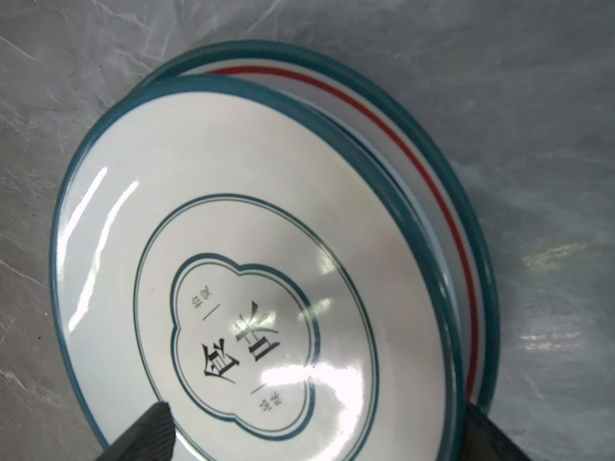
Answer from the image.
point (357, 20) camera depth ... 12.7 centimeters.
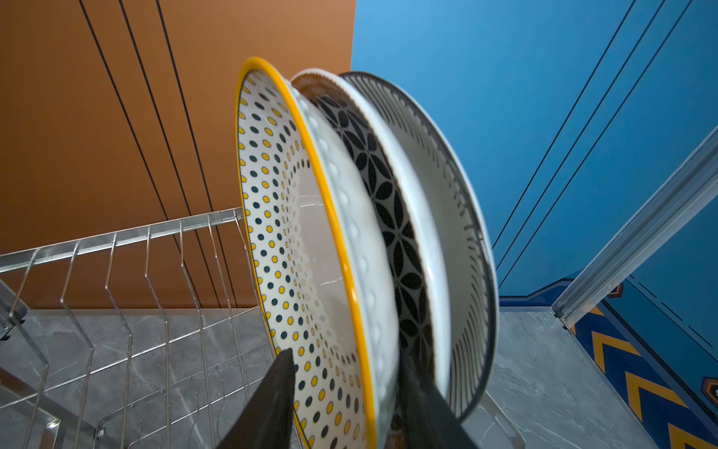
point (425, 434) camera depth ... 6.6 centimeters.
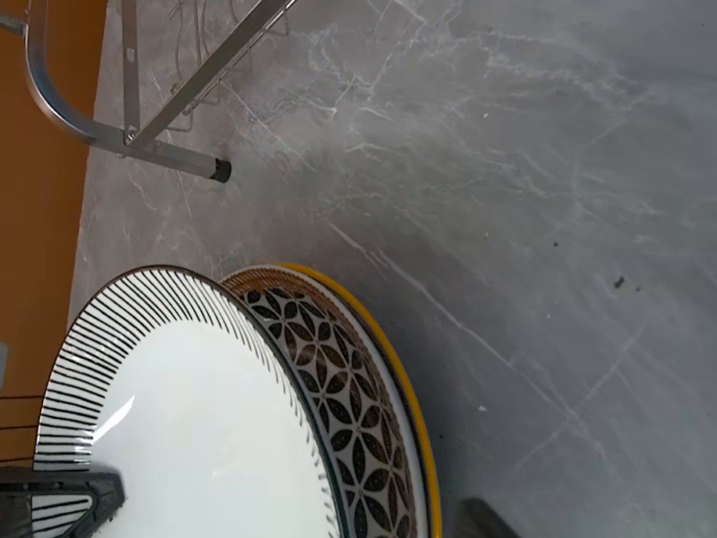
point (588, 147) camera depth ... 22.7 centimeters.
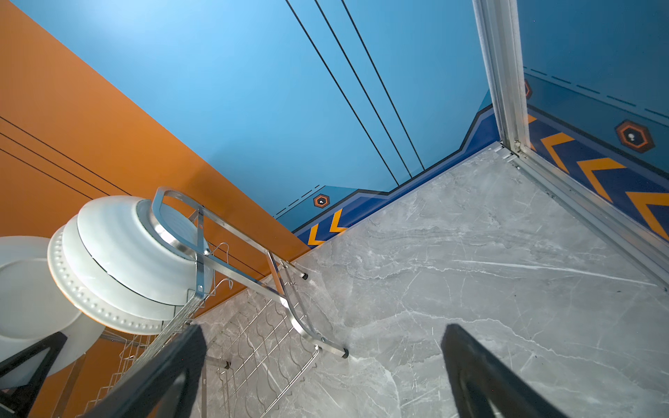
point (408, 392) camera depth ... 37.9 centimeters.
